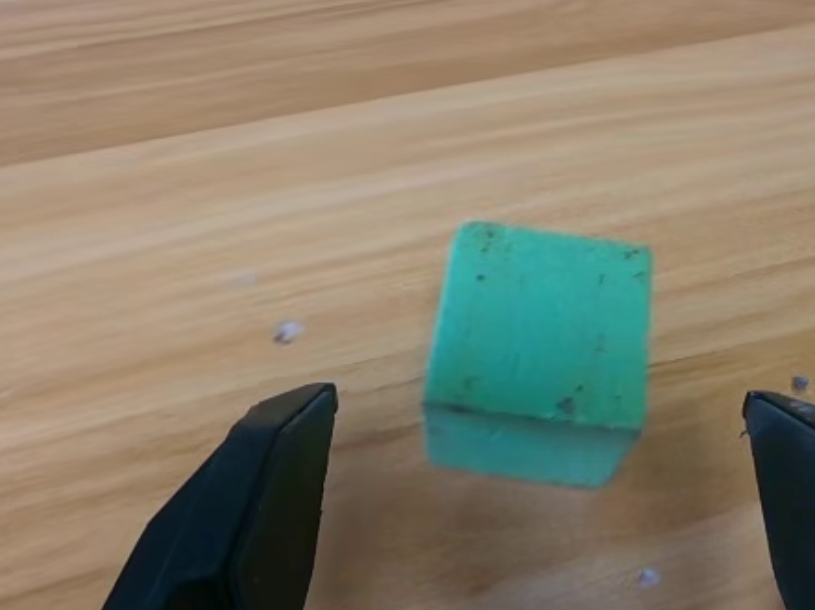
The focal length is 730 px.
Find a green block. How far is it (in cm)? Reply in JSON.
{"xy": [538, 359], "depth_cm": 12.5}
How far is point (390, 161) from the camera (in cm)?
19.5
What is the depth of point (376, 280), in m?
0.18
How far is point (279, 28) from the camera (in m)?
0.21
